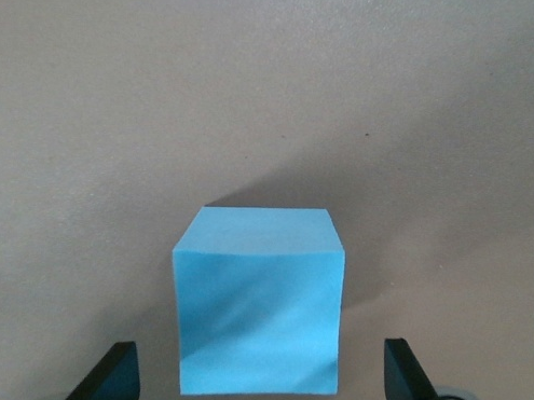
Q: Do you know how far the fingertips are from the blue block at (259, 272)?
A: 4.6 cm
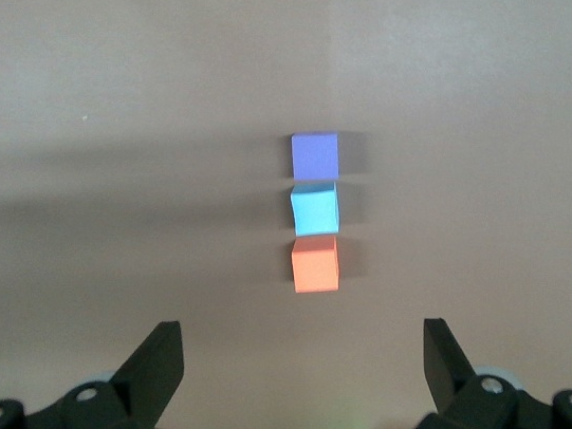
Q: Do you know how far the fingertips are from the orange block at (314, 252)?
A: 42.8 cm
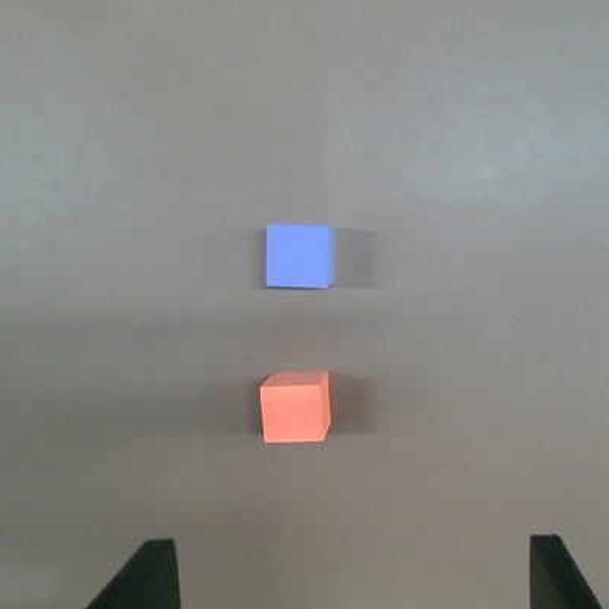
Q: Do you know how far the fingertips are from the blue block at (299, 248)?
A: 45.0 cm
